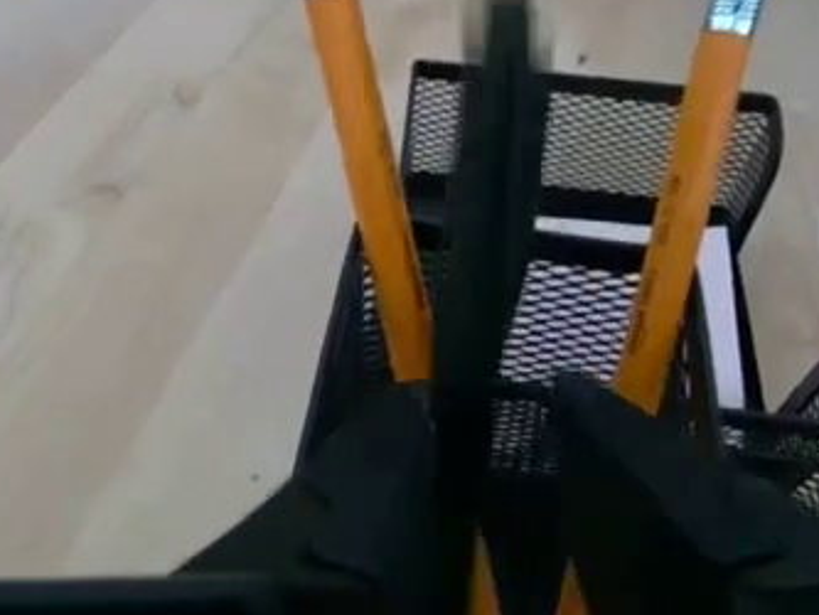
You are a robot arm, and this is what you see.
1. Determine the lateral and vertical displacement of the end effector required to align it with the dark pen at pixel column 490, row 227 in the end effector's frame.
1 mm right, 22 mm up
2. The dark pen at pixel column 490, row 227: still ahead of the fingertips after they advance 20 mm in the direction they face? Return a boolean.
False
